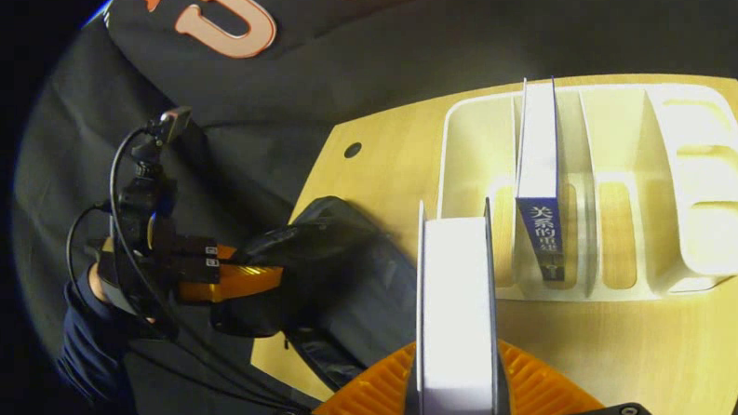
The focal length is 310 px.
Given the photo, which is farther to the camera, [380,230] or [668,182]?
[380,230]

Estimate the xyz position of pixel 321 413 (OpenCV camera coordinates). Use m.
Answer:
(-0.022, 0.076, 0.077)

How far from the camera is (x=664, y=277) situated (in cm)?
19.3

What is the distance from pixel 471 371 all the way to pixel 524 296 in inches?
11.34

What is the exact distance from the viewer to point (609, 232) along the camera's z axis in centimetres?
30.6

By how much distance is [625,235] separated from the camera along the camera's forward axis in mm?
287

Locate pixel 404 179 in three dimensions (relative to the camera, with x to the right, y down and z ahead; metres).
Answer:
(0.071, -0.066, 0.604)

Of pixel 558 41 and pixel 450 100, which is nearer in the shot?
pixel 558 41

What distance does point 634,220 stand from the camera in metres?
0.29

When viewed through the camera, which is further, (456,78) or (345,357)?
(456,78)

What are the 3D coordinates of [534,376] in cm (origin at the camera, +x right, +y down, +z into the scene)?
(5.9, 7.5, 8.4)

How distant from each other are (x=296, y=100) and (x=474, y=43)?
1.728ft

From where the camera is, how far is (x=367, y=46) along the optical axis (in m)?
0.56

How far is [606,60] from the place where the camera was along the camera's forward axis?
1.249ft

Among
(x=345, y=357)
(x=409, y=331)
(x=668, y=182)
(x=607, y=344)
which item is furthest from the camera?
(x=345, y=357)

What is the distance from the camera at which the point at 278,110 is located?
869mm

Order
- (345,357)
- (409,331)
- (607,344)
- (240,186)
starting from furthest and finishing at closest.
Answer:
1. (240,186)
2. (345,357)
3. (409,331)
4. (607,344)

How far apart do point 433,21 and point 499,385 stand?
59.7 centimetres

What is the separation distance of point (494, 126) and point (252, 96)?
740 millimetres

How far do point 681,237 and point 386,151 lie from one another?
618 mm

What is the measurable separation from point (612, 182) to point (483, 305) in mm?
390

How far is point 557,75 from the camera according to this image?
0.48 metres

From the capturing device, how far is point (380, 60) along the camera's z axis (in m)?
0.59
